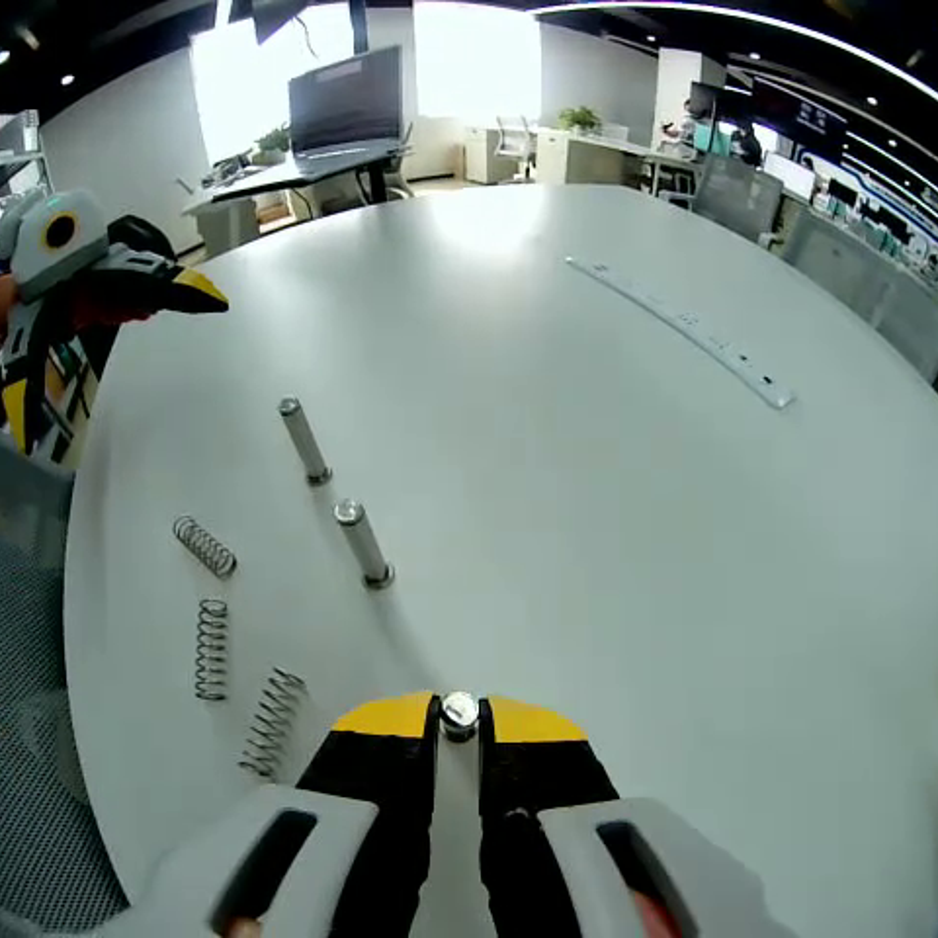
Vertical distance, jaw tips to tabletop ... 4.9 centimetres
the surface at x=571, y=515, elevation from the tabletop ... 0.0 centimetres
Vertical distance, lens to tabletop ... 18.7 centimetres
